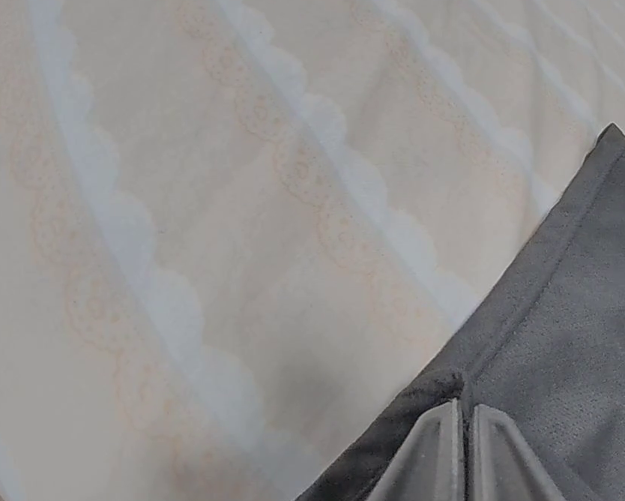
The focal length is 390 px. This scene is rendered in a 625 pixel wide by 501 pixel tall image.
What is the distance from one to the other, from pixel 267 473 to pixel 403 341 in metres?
0.058

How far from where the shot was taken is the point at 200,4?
162mm

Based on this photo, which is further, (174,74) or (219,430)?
(174,74)

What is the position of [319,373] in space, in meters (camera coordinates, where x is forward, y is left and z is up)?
(0.120, -0.001, -0.037)

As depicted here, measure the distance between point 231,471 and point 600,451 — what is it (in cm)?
12.2

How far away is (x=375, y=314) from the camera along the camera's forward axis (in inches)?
5.06

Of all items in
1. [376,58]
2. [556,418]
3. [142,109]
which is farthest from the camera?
[376,58]

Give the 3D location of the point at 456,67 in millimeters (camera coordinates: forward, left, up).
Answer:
(175, -67, 93)

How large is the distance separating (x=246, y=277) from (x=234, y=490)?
6.1 centimetres

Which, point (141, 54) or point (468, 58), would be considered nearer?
point (141, 54)

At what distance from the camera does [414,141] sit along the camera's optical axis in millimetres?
155

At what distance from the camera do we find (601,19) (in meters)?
0.247

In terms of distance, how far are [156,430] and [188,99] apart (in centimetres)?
10.9

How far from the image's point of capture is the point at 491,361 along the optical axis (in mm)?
118

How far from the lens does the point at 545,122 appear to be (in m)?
0.173

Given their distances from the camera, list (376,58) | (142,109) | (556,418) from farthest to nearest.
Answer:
(376,58) > (142,109) > (556,418)

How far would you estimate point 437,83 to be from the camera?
16.9 cm

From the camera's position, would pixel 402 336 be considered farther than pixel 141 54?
No

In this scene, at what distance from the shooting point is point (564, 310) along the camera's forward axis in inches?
5.07

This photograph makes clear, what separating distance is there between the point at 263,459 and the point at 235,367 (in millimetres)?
27

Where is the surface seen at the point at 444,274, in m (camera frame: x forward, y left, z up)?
(0.136, -0.047, -0.009)

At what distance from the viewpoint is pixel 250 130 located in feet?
0.473

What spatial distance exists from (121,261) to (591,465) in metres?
0.168
